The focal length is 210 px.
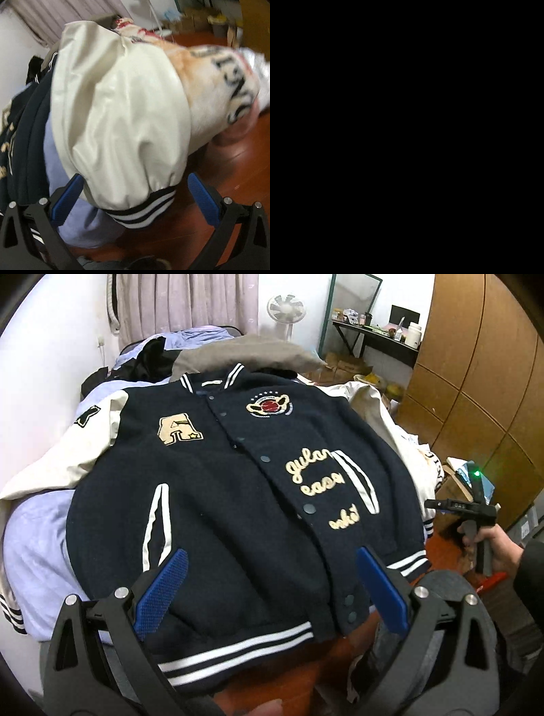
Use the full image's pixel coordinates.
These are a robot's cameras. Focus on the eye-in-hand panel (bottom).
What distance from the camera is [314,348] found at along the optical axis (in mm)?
1741

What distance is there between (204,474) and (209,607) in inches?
6.56

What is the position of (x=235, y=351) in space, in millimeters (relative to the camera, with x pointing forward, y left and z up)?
(542, 111, 456)

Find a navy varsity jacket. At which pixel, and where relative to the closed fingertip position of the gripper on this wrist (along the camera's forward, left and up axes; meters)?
(231, 492), offset (0.121, 0.048, 0.038)

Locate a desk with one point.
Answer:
[377,339]

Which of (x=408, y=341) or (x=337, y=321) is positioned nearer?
(x=408, y=341)

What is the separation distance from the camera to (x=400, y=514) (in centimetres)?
27.4

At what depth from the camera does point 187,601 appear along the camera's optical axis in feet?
0.529

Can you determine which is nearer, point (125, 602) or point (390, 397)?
point (125, 602)

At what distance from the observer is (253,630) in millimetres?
173

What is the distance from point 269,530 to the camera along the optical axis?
0.222m

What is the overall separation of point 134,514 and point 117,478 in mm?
75

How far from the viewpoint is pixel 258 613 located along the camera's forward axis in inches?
6.93

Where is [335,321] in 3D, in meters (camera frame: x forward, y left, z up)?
(1.370, -0.602, 1.616)

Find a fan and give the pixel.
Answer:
(286,308)

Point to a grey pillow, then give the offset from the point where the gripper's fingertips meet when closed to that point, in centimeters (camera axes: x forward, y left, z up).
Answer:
(245, 356), offset (40.3, 7.9, 46.0)

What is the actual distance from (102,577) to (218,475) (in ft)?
0.648

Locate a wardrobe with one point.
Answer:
(483,386)

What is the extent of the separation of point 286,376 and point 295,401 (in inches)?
7.79

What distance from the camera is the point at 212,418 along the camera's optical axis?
45.3cm

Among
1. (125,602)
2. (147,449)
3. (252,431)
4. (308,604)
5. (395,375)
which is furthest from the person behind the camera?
(395,375)

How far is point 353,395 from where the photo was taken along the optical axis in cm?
43.2
